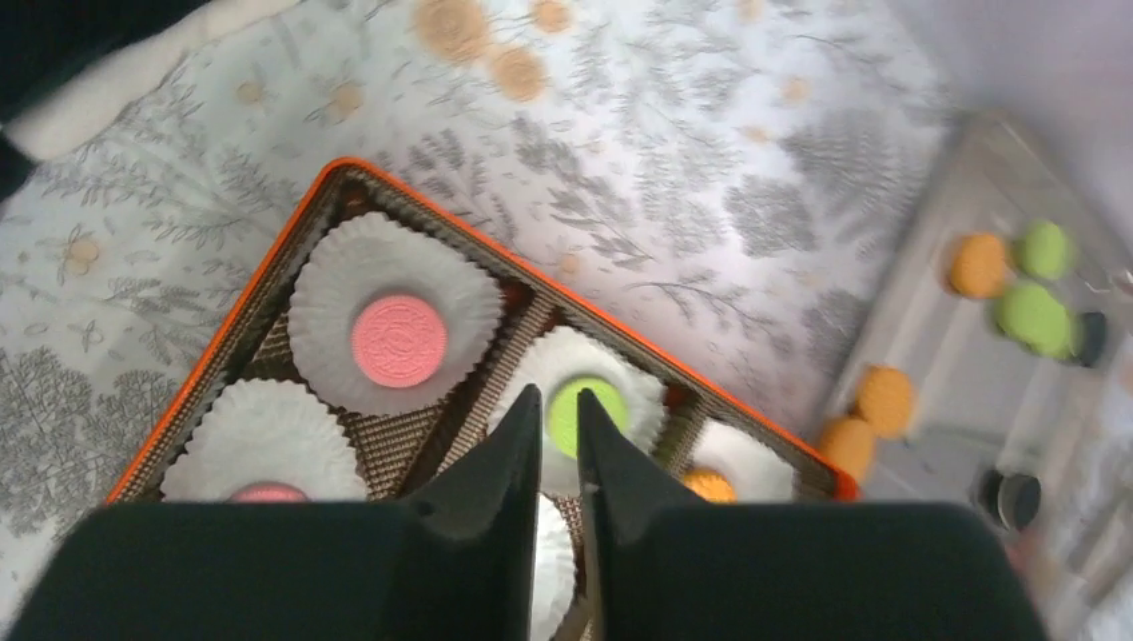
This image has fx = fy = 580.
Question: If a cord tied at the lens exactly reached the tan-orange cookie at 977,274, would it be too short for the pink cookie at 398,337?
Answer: No.

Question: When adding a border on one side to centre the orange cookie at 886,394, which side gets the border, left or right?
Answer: Right.

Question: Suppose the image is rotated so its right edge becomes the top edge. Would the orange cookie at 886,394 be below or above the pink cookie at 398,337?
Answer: Above.

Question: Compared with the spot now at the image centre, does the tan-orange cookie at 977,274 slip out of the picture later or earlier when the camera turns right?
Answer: Later.

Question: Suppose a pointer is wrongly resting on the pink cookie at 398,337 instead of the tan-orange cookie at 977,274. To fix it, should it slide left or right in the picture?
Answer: Right.

